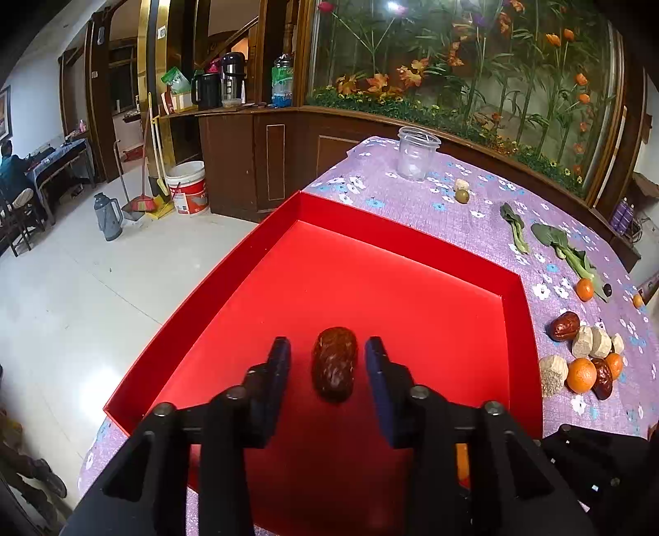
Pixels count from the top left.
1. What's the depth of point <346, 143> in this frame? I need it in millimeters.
1205 mm
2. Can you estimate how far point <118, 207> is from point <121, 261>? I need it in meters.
0.497 m
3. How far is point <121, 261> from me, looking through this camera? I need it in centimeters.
123.6 cm
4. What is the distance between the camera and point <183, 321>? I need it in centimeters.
12.9 cm
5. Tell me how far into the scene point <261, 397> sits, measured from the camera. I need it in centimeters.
7.7 cm
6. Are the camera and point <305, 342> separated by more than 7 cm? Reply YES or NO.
YES
